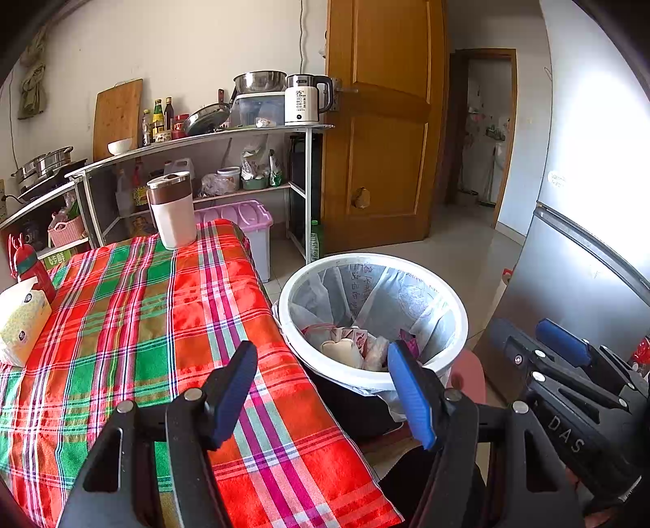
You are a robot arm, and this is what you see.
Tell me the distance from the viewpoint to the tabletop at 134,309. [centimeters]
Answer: around 26.9 centimetres
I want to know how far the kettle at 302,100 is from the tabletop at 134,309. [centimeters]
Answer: around 93.7 centimetres
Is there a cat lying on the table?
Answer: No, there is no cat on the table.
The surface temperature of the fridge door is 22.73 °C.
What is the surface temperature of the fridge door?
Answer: The surface temperature of the fridge door is 22.73 °C.
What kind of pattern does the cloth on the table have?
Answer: Plaid
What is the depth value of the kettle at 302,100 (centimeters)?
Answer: around 80.3 centimetres
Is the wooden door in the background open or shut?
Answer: It is open.
